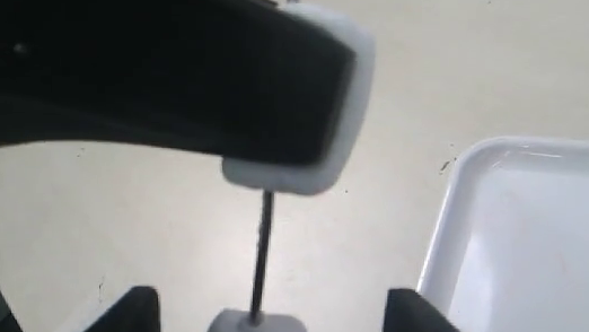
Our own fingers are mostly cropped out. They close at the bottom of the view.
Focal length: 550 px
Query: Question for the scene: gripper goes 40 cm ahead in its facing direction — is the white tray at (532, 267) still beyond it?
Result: no
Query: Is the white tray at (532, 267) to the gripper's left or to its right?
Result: Measured against the claw, the white tray at (532, 267) lies right.
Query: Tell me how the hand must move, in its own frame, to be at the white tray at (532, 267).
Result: The TCP reaches the white tray at (532, 267) after a tool-frame translation of 14.6 cm right, 8.5 cm down and 17.3 cm forward.
